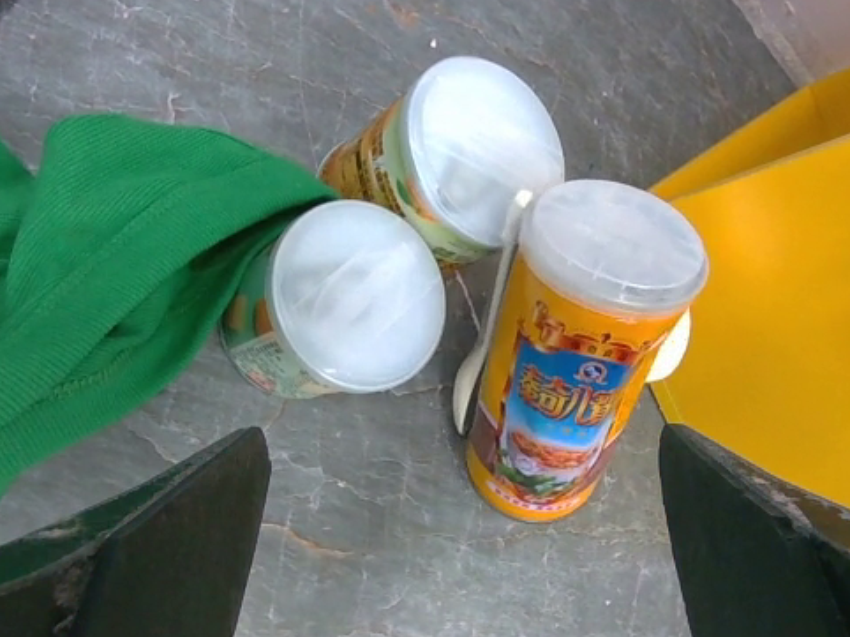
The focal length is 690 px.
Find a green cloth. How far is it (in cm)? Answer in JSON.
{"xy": [62, 288], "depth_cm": 21.0}
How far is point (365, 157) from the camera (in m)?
0.268
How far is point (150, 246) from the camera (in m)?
0.221
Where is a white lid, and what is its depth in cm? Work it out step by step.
Pixel: (357, 288)
Edges: (289, 227), (425, 363)
Apparent span = sqrt((425 - 289)^2 + (363 - 227)^2) = 192 px
Actual span ≈ 6.7 cm
Distance = focal length * actual span / apparent span = 690 * 6.7 / 192 = 24.1 cm
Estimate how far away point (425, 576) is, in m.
0.321
